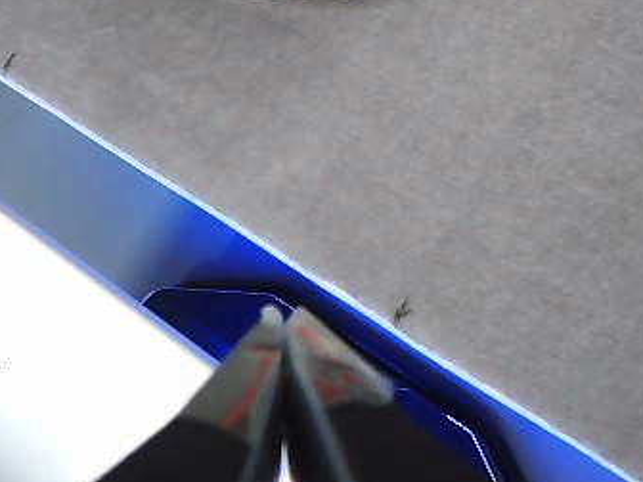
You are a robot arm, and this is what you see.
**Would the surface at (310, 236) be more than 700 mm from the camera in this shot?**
no

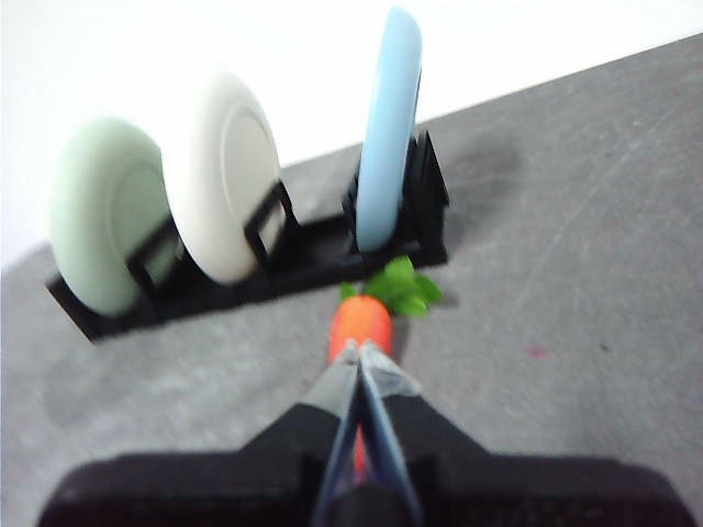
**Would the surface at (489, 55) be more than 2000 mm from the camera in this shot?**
no

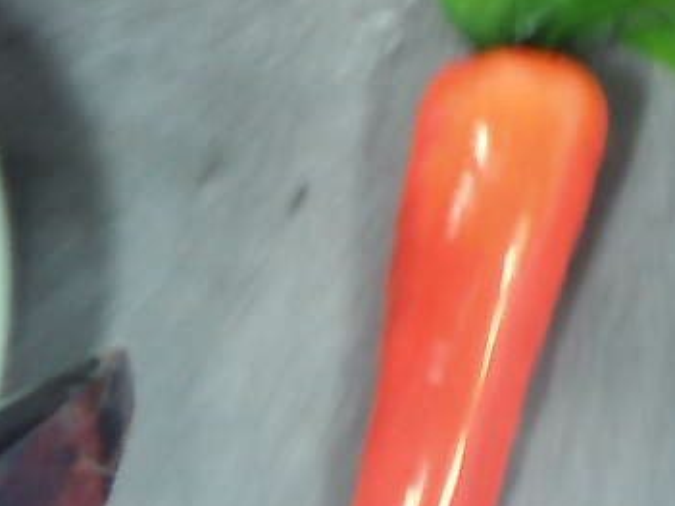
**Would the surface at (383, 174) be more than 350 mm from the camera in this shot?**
no

